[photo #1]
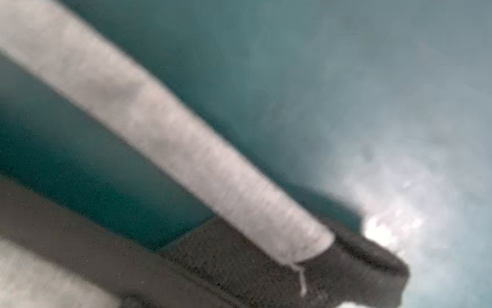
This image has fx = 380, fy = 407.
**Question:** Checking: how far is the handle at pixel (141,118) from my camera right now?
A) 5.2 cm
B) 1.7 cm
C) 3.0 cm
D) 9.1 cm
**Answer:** D)

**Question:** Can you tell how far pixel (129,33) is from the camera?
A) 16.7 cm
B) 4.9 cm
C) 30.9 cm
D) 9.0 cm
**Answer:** D)

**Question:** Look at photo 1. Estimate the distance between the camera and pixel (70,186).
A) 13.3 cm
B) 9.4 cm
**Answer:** B)

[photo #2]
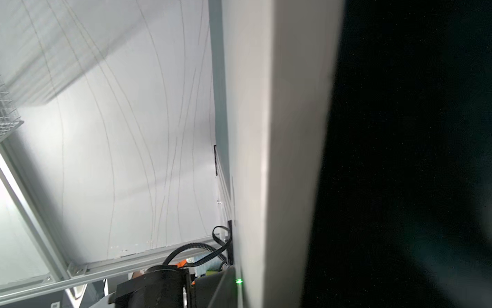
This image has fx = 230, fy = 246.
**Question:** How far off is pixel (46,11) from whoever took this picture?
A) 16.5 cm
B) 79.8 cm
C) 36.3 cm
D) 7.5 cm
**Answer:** C)

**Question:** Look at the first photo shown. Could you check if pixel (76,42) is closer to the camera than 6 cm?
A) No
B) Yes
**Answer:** A)

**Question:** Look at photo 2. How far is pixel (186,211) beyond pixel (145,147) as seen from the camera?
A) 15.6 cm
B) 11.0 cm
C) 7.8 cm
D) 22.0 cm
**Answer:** B)

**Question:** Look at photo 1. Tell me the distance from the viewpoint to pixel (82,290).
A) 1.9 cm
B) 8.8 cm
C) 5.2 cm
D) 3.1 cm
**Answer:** B)

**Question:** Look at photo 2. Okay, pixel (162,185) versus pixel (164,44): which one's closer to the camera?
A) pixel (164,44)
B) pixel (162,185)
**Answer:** A)

